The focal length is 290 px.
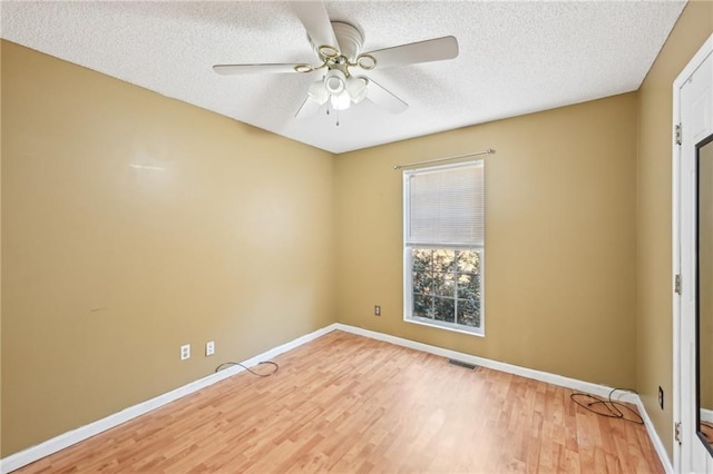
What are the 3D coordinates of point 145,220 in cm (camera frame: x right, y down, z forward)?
(-163, -12, 225)

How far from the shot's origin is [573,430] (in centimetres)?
199

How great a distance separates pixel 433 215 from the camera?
3328 mm

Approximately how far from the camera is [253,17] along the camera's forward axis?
149 centimetres

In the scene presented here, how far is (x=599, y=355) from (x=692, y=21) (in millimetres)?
2281

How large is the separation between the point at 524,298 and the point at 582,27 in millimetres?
2117

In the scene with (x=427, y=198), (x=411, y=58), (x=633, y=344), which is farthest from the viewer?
(x=427, y=198)

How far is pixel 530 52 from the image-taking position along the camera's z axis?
1.77m

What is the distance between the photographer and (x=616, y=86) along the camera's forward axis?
218cm

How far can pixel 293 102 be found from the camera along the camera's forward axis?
2.47m

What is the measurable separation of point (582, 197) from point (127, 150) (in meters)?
3.63

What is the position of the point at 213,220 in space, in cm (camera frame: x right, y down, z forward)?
(-133, -15, 269)

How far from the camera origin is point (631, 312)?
2.29 meters

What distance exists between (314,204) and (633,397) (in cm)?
354

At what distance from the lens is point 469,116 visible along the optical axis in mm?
2768

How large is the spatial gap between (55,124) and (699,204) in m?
3.57

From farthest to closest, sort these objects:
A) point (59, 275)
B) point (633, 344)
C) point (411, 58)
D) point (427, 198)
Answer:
point (427, 198) > point (633, 344) > point (59, 275) > point (411, 58)

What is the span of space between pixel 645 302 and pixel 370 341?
8.53 feet

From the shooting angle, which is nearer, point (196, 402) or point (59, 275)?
point (59, 275)

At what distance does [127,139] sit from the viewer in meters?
2.16

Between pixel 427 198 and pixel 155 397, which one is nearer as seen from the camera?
pixel 155 397

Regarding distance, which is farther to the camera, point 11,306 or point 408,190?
point 408,190

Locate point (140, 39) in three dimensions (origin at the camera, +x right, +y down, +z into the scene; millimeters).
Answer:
(-1241, -1138, 1675)
